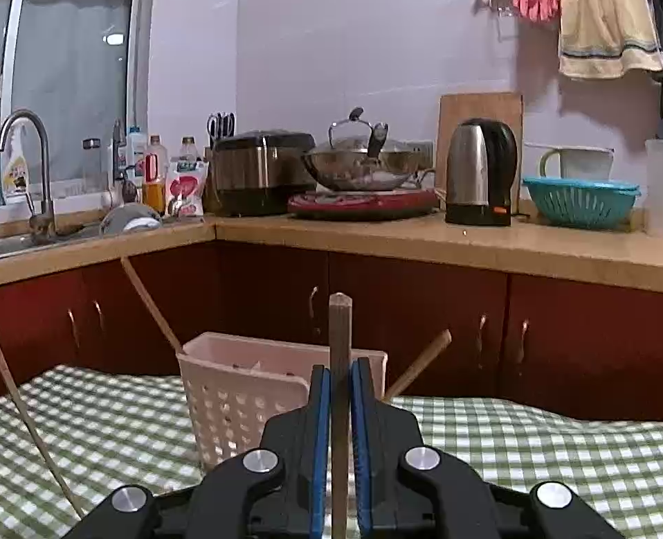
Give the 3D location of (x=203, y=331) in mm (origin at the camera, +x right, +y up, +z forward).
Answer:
(-333, -161, 1066)

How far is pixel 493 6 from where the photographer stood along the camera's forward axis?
1039 millimetres

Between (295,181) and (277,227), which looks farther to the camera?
(295,181)

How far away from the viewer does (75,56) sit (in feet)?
4.331

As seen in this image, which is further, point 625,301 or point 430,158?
point 430,158

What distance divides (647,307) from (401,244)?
434 millimetres

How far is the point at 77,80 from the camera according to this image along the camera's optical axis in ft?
4.414

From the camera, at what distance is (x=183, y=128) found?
1.570m

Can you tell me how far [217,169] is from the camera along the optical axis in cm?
117.3

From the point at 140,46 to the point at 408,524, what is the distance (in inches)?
71.37

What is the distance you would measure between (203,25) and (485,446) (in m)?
1.822

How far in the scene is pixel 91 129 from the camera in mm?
1433

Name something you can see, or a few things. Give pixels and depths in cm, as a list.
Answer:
- pale pink perforated utensil basket [239,407]: 35.1 cm
- green checked table [578,470]: 36.7 cm

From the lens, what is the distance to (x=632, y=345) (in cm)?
53.0

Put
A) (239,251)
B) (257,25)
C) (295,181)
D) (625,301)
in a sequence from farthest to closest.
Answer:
(257,25), (295,181), (239,251), (625,301)

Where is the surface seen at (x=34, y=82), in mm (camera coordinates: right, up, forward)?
(-1125, 707, 1200)

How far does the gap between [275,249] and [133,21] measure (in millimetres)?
1291

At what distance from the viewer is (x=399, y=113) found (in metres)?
1.308
